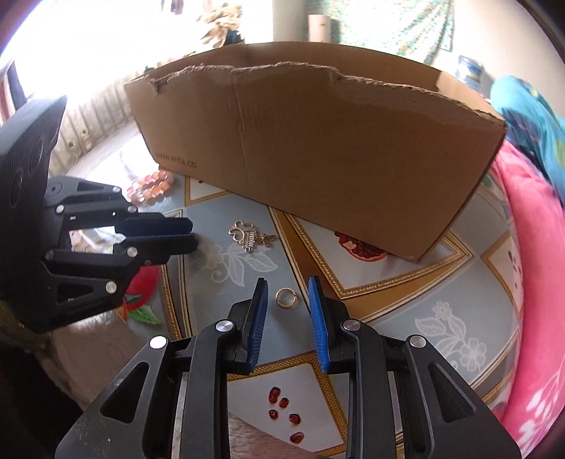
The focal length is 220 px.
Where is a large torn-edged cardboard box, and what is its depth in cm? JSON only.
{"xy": [318, 159], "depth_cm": 11.8}
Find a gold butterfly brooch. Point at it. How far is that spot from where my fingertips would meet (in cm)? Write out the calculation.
Where the fingertips would meet: at (290, 292), depth ≈ 12.9 cm
Gold butterfly brooch: at (249, 236), depth ≈ 16.2 cm
Forward = object depth − fingertip depth = 16.2 − 12.9 = 3.3 cm
Right of the fingertips ≈ -3.1 cm
Down from the fingertips ≈ -3.3 cm
Distance = √(forward² + right² + down²) = √(3.3² + (-3.1)² + (-3.3)²) = 5.6 cm
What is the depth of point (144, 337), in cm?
11.4
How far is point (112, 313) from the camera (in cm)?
12.5
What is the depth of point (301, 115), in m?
0.101
